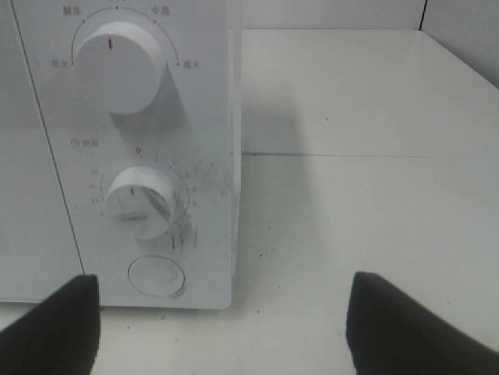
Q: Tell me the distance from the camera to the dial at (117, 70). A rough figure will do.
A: In camera coordinates, the dial at (117, 70) has a depth of 186 mm.
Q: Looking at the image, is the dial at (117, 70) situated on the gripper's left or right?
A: Horizontally, the dial at (117, 70) is offset from the gripper to the left.
